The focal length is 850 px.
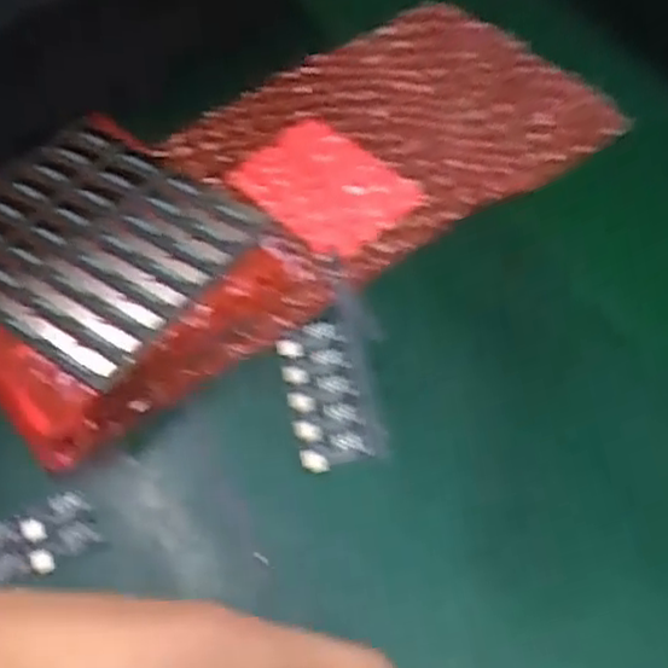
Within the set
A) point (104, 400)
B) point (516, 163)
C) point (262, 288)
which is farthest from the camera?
point (516, 163)

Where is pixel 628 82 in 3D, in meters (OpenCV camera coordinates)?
(0.286, -0.242, 0.853)

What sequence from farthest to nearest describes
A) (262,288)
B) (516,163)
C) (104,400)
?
(516,163)
(262,288)
(104,400)

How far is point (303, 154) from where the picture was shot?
0.388m

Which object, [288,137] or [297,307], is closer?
[297,307]

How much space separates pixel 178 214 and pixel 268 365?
0.239ft

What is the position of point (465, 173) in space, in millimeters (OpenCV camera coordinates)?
(57, -70, 380)

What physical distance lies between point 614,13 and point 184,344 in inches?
24.25

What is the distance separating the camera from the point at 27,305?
317 mm

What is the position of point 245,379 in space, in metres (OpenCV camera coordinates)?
(-0.033, 0.017, 0.317)

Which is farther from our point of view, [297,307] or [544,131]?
[544,131]

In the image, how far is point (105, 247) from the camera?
13.20 inches

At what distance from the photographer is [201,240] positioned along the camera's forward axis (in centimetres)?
33.2

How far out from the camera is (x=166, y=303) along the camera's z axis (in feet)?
1.032

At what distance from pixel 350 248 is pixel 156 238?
0.078 meters

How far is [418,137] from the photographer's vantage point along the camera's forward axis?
39.5cm

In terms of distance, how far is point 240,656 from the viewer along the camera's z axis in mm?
197

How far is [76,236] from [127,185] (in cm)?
3.0

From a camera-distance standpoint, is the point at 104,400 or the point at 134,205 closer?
the point at 104,400

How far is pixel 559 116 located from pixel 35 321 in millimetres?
249

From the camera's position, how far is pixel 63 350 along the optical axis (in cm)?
30.1

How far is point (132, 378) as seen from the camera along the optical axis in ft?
0.988
